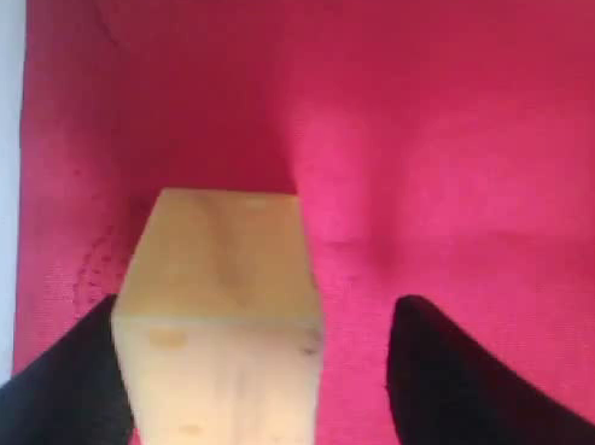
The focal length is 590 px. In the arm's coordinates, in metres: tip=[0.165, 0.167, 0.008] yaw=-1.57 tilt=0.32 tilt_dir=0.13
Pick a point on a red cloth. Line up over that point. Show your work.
Red cloth: pixel (427, 70)
Where the gripper would land: (270, 339)
Error right in the image ≈ 0.035 m
Error up in the image ≈ 0.057 m
Image right, in the arm's axes = (cos(yaw), sin(yaw)) = (cos(-1.57), sin(-1.57)) = (0.001, -1.000)
Image up, in the arm's axes = (-sin(yaw), cos(yaw)) = (1.000, 0.001)
Move = error right × image right + error up × image up = 0.035 × (0.001, -1.000) + 0.057 × (1.000, 0.001) = (0.057, -0.035) m
Target = tip + move = (0.165, 0.167) + (0.057, -0.035) = (0.222, 0.132) m
Length of the move = √(0.057² + (-0.035)²) = 0.067 m
Lined up to begin with (within 0.02 m)? 0.067 ≥ 0.02, so no
